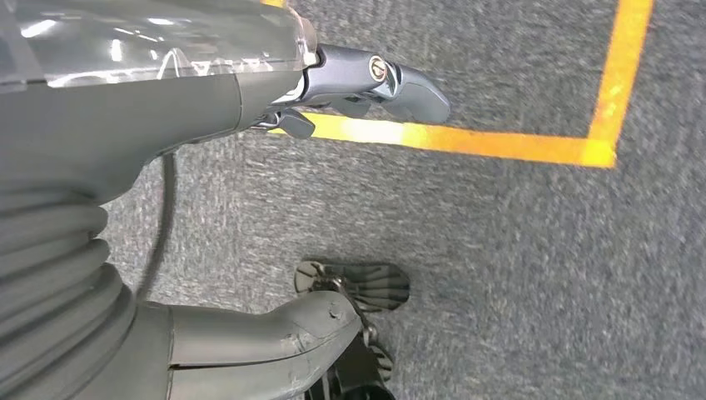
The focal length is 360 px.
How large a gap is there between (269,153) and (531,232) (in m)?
0.30

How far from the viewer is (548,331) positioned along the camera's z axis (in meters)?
0.40

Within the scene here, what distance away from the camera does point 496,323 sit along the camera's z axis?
0.41 meters

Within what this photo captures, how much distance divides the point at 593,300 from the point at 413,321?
19.4 centimetres

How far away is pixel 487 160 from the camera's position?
371 mm

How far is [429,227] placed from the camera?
1.299 ft

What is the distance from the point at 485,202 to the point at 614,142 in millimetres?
133

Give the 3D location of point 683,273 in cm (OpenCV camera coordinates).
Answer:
(33.5, 7.8, 36.1)

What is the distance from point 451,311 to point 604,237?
0.18 m

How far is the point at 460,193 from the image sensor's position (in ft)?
1.25

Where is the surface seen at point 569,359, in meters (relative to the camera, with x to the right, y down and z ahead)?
(0.243, 0.183, 0.400)

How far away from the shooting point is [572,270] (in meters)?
0.38

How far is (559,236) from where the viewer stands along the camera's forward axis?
37.4cm

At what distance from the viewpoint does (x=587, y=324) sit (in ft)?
1.27

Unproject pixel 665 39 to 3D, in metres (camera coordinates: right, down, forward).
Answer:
(0.283, -0.143, 0.323)

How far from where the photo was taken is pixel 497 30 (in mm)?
344

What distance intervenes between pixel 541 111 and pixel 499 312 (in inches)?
8.75

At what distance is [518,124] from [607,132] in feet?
0.27
